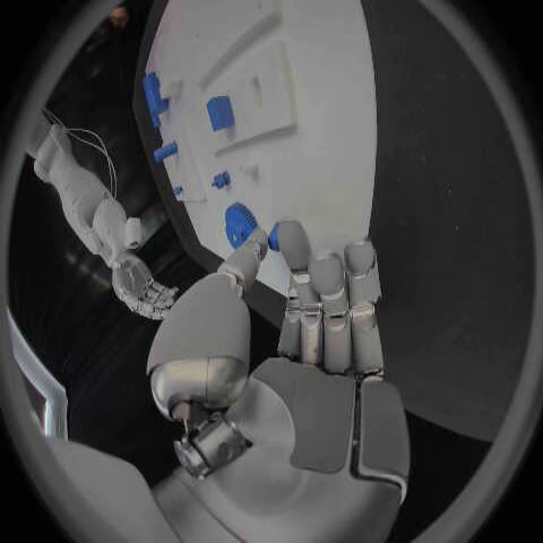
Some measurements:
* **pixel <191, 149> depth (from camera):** 0.175 m
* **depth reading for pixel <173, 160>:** 0.208 m
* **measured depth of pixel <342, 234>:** 0.109 m
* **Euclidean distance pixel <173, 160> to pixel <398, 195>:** 0.314 m
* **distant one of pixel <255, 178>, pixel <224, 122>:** pixel <255, 178>
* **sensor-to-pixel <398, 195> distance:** 0.070 m
